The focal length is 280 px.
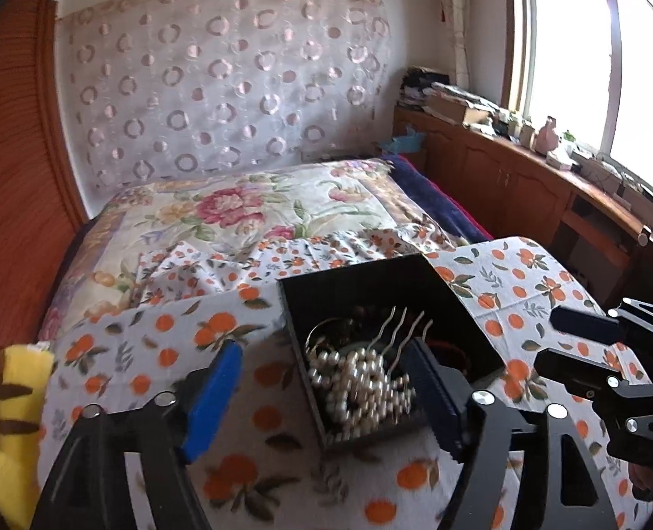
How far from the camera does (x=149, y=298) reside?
56.2cm

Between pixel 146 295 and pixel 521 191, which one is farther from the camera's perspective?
pixel 521 191

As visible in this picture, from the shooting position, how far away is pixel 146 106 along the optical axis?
1331mm

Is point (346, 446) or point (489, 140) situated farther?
point (489, 140)

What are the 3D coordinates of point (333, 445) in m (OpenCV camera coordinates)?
(0.004, 0.095, 0.124)

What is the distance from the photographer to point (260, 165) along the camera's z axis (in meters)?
1.903

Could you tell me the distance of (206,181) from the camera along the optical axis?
1.171 meters

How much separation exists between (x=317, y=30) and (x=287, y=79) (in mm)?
424

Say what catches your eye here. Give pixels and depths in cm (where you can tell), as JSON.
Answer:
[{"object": "wavy-pronged metal hair comb", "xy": [397, 328], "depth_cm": 20.3}, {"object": "square black open-topped box", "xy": [366, 288], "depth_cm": 23.3}, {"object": "cream floral quilt", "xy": [251, 207], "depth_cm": 96.7}, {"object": "yellow plush toy", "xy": [2, 416]}, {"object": "bright window", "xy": [597, 52]}, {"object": "low wooden cabinet", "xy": [506, 171], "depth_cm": 116.2}]

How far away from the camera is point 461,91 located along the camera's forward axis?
140.3 cm

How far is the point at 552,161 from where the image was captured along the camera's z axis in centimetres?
93.5

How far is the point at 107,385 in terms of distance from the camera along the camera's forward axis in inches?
7.01

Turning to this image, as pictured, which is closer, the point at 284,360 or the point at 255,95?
the point at 284,360

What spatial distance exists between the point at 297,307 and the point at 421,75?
210.7cm

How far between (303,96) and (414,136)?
2.646ft

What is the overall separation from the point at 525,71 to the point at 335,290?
2.064 metres

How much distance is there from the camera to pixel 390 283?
23.6cm

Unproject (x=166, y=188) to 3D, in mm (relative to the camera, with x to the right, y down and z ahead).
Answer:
(-718, -347, 1082)
